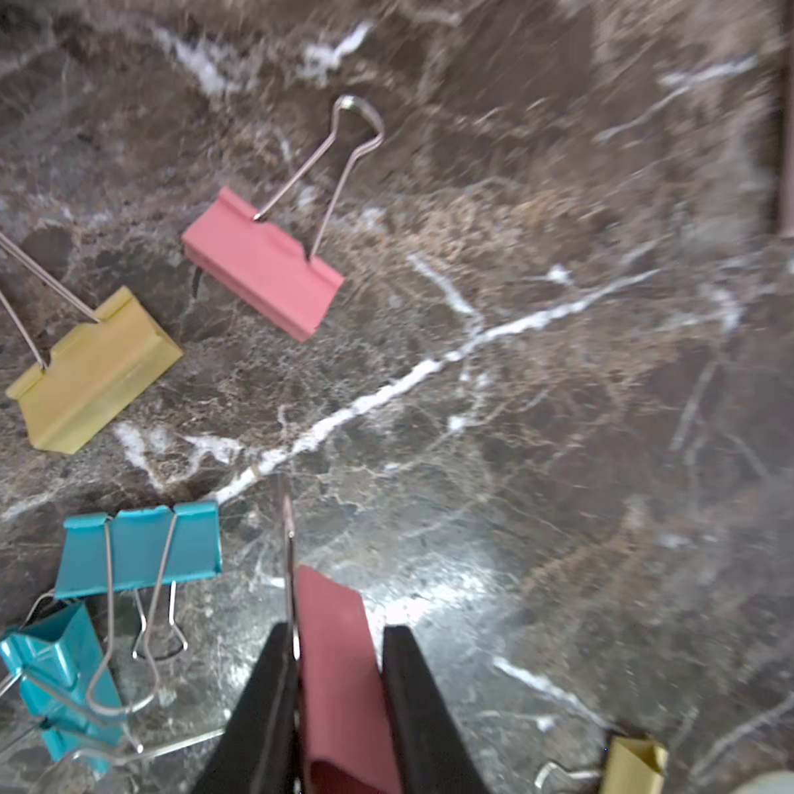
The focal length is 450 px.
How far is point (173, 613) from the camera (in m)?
0.170
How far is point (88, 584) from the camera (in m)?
0.145
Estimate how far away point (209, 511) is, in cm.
16.1
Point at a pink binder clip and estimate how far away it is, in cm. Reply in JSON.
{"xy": [243, 249], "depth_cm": 15.1}
